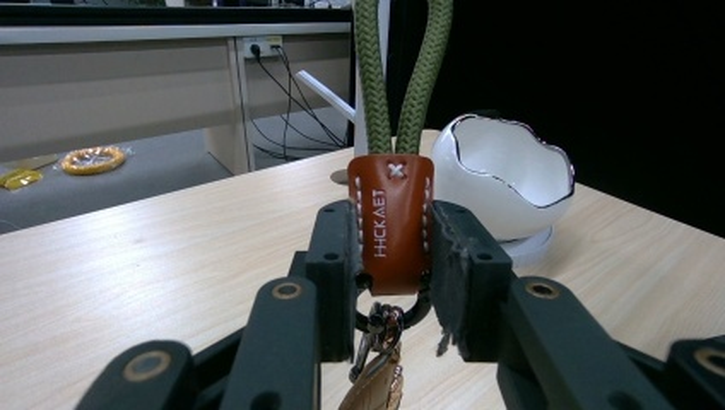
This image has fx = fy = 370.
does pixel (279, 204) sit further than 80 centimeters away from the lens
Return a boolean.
false
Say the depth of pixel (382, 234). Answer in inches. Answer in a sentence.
Looking through the camera, pixel (382, 234) is about 4 inches away.
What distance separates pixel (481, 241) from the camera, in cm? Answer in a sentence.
In camera coordinates, pixel (481, 241) has a depth of 8 centimeters.
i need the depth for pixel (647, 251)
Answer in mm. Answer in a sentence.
From the viewpoint of this photo, pixel (647, 251) is 377 millimeters away.
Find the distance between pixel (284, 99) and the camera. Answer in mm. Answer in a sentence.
The distance from the camera to pixel (284, 99) is 1773 millimeters.
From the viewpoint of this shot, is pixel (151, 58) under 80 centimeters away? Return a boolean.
false
